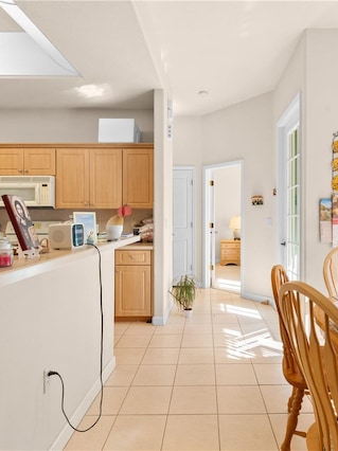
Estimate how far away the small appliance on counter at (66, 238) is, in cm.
166.0
